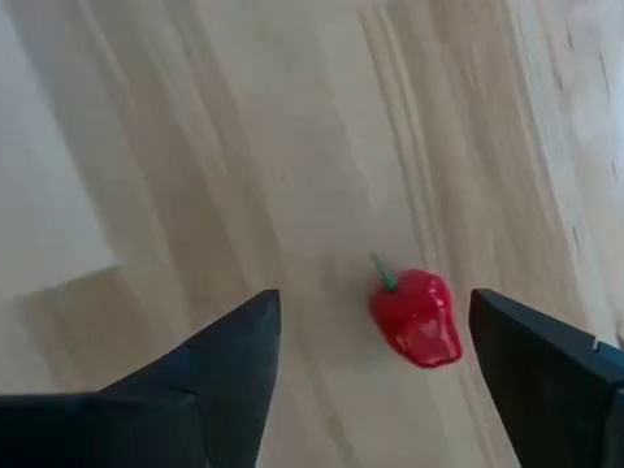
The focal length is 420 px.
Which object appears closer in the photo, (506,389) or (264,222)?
(506,389)

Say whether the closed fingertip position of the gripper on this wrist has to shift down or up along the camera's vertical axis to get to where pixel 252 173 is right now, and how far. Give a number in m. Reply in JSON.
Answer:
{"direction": "up", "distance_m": 0.040}

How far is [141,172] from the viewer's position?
142 mm

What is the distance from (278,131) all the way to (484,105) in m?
0.082

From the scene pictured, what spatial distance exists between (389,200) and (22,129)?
0.122m

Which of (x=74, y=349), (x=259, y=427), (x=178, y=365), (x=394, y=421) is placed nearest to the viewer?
(x=178, y=365)

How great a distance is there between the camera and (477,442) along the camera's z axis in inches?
6.93

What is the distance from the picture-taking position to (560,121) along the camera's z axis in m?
0.170

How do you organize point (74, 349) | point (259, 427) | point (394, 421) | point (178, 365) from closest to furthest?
1. point (178, 365)
2. point (259, 427)
3. point (74, 349)
4. point (394, 421)

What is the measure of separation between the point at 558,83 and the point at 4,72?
0.199m

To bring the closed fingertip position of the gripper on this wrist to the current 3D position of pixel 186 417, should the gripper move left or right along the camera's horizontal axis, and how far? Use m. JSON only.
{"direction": "left", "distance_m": 0.034}

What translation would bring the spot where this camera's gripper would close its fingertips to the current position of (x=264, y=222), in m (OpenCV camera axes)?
(-0.035, -0.023, 0.043)

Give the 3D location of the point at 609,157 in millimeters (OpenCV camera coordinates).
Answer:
(131, -34, 176)

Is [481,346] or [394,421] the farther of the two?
[394,421]

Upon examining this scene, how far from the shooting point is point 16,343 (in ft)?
0.460

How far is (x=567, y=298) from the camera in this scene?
0.586 feet

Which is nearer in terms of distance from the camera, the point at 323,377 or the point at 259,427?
the point at 259,427

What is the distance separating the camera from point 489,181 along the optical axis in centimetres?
16.7

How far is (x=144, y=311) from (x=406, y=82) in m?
0.124

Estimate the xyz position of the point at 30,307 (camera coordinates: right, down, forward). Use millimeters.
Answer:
(-89, 23, 140)

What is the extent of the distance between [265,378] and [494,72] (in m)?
0.145

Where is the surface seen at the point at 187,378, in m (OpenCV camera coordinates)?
(-0.018, 0.021, 0.062)

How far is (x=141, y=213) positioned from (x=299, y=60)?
0.247 feet

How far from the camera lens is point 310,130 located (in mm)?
151

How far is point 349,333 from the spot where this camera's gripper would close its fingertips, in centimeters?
5.6

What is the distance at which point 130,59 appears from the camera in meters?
0.139

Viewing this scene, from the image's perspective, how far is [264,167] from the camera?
150mm
